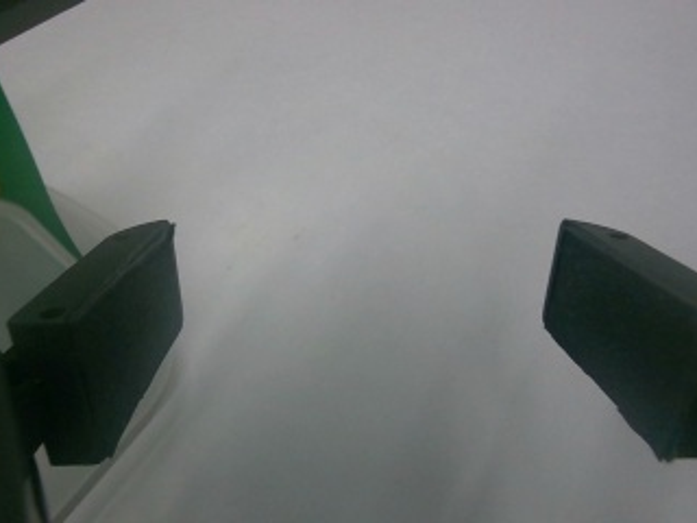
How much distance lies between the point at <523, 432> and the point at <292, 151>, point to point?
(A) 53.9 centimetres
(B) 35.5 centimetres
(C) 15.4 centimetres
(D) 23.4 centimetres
C
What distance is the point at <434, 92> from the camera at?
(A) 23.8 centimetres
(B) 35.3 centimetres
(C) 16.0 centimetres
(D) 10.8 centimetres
A
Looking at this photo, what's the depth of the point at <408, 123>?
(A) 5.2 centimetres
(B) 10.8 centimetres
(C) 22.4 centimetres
C
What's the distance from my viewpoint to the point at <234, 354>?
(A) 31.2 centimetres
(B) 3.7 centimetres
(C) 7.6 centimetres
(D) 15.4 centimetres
D
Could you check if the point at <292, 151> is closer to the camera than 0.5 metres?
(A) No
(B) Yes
B
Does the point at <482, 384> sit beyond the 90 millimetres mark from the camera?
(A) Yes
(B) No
A
